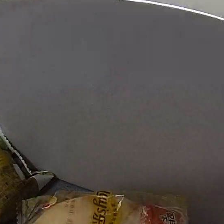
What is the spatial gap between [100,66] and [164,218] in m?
0.07

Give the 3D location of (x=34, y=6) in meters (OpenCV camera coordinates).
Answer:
(-0.030, -0.044, 0.092)

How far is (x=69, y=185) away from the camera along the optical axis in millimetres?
158

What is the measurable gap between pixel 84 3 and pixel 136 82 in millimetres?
36

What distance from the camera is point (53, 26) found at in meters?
0.10

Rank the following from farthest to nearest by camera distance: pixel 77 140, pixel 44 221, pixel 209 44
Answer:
pixel 77 140, pixel 44 221, pixel 209 44

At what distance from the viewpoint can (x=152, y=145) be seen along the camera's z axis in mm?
112

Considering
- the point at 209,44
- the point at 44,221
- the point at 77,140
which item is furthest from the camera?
the point at 77,140

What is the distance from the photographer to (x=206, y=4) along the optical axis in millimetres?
241

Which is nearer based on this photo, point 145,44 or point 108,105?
point 145,44

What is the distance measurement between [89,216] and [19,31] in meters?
0.09

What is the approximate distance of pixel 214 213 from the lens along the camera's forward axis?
122 millimetres

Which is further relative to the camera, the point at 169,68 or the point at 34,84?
the point at 34,84

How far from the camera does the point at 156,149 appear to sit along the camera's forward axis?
0.369 ft

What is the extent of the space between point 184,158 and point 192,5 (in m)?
0.20

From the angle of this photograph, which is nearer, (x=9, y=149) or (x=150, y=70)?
(x=150, y=70)

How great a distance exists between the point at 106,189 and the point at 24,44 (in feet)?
0.31

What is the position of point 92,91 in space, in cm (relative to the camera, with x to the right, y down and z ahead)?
(-0.8, -0.9, 10.7)

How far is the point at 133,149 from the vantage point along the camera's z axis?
118 mm

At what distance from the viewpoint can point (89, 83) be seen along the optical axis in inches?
4.14

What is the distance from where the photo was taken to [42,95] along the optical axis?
0.392ft

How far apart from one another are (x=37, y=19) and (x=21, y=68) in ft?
0.09

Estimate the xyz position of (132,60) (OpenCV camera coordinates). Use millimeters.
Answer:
(8, -19, 91)
